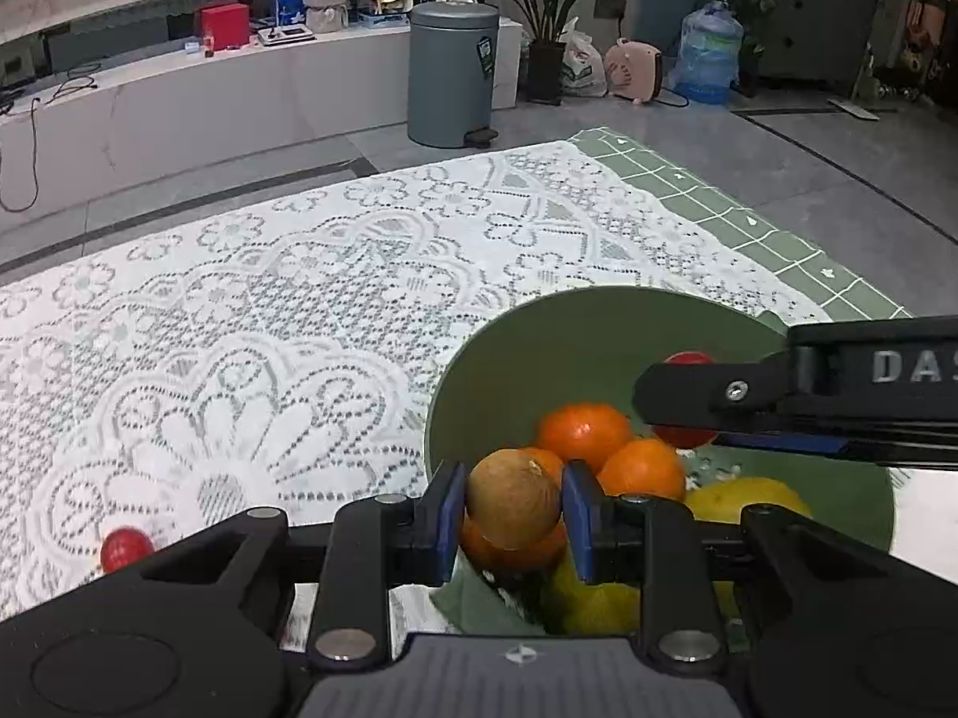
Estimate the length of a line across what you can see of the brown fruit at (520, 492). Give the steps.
True size ≈ 2.2 cm
Edges: (477, 525), (546, 473)
Apparent size = √((546 - 477)² + (525 - 473)²) = 86 px
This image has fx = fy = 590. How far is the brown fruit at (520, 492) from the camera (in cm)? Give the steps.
Distance = focal length · true size / apparent size = 590 · 2.2 / 86 = 15.1 cm
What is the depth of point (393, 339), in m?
0.366
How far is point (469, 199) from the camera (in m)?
0.520
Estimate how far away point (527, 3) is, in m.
1.822
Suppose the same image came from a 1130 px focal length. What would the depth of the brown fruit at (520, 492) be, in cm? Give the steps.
Distance = focal length · true size / apparent size = 1130 · 2.2 / 86 = 28.9 cm
